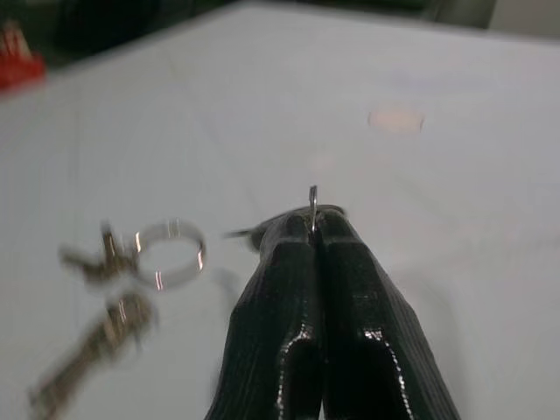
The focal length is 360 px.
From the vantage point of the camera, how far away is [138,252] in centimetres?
20.2

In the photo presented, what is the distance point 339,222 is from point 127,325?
12.9 centimetres

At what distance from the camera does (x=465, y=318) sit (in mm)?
171

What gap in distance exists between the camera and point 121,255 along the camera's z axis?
0.200 m

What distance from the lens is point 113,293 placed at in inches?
7.19

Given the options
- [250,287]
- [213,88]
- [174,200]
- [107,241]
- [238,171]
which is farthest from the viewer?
[213,88]

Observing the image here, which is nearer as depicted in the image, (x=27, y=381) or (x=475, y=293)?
(x=27, y=381)

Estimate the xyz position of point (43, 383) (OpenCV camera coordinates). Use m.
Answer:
(-0.099, 0.075, 0.149)

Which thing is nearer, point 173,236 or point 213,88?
point 173,236

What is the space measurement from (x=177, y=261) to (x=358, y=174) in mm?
144

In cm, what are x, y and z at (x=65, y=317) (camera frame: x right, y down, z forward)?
(-10.4, 5.5, 17.3)

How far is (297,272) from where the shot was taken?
0.066 m

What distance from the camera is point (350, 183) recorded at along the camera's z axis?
25.7 centimetres

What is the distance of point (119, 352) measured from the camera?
158 millimetres

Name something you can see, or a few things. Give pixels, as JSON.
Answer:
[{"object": "thin metal ring", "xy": [312, 204]}]

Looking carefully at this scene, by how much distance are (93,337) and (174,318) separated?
3.7 centimetres

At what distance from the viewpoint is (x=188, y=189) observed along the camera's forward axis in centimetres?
24.8

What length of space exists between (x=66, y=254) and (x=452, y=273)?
0.216 meters
